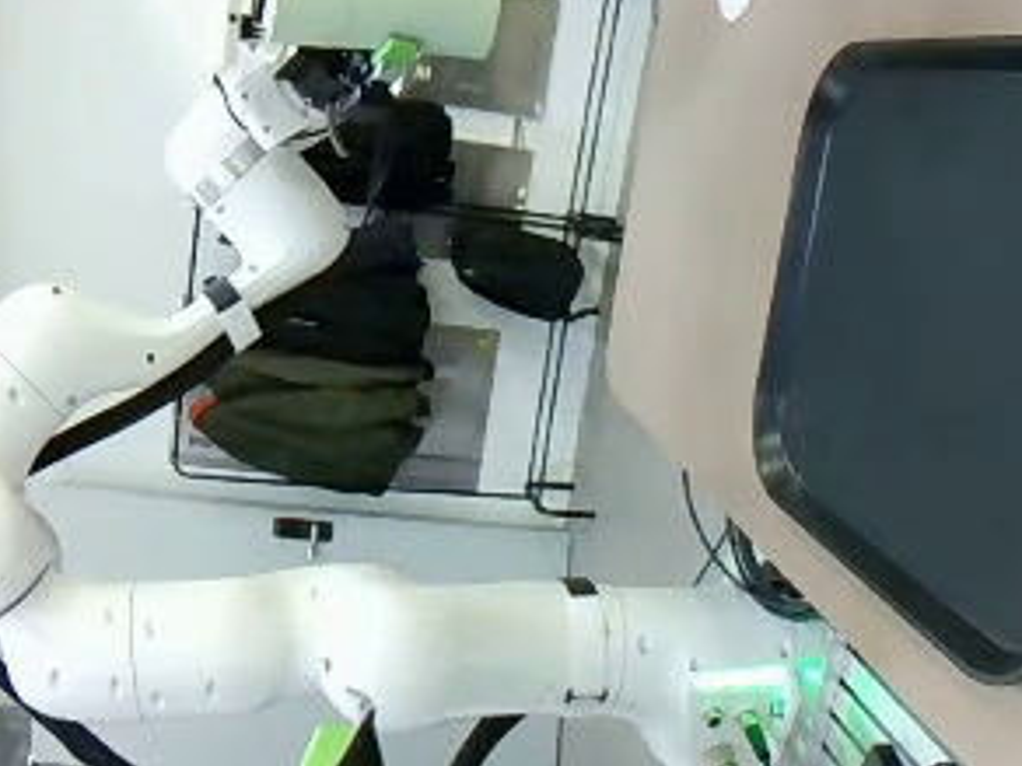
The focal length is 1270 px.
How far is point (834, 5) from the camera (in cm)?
74.1
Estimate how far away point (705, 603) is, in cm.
102.8
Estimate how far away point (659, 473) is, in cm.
371.9
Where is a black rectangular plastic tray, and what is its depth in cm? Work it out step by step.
Pixel: (981, 194)
Endpoints: (907, 617), (1010, 38)
Apparent span = √((1010 − 907)² + (617 − 38)²) = 588 px
Actual span ≈ 26.5 cm
Depth = focal length × actual span / apparent span = 1270 × 26.5 / 588 = 57.2 cm
